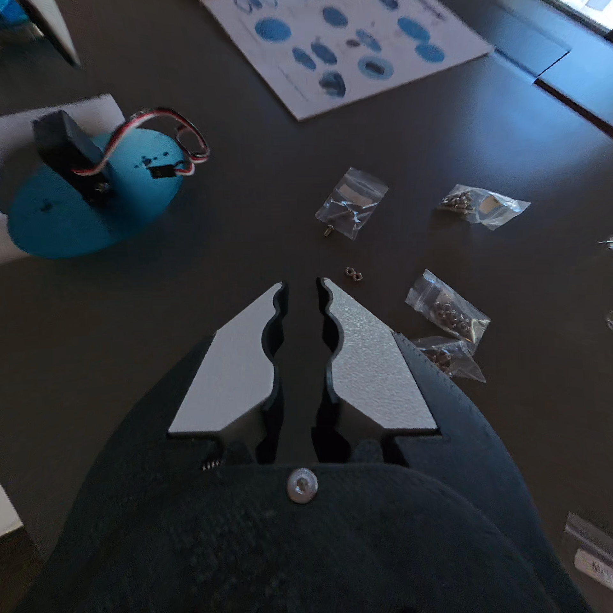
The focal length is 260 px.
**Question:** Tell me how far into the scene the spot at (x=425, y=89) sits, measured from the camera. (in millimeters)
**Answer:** 280 millimeters.

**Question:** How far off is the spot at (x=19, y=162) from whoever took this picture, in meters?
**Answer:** 0.198 meters.

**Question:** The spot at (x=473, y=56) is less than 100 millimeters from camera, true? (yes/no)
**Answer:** No.

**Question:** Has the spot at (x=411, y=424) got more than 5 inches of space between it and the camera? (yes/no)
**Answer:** No.

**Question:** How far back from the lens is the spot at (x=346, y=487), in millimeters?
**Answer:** 50 millimeters.

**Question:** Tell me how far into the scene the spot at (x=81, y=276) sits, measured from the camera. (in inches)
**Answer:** 6.9 inches.

